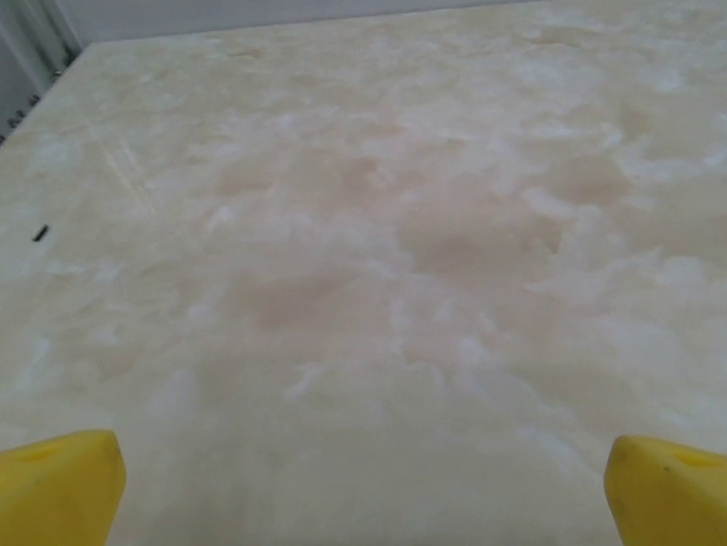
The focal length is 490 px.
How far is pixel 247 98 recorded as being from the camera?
0.315m

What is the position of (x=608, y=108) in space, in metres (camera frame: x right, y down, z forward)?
(0.132, -0.088, 0.263)

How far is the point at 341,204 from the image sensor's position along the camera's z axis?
240 mm

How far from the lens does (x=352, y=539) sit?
146mm

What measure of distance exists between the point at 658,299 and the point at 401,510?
124 mm

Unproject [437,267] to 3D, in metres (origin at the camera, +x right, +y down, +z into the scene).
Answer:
(0.031, -0.002, 0.208)

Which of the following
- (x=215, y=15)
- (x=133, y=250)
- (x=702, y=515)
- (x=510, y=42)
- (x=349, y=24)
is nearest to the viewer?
(x=702, y=515)

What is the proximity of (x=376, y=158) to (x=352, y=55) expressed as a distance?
11.7cm

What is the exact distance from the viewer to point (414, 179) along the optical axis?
0.245 m

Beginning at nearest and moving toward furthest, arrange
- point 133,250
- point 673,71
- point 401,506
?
point 401,506 < point 133,250 < point 673,71

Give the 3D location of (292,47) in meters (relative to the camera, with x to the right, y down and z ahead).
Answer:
(-0.052, -0.162, 0.352)

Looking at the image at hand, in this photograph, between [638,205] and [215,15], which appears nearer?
[638,205]

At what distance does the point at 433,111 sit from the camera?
280mm

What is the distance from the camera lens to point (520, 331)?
0.184 metres

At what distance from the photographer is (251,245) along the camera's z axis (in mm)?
230

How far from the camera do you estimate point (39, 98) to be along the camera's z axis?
419 mm

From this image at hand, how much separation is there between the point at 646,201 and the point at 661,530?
175mm

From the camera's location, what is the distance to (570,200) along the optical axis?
0.223 m

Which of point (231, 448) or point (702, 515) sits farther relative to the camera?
point (231, 448)

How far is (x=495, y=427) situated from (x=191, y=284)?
0.142 meters

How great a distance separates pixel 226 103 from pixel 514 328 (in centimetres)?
23.4

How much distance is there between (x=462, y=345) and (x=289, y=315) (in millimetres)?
71
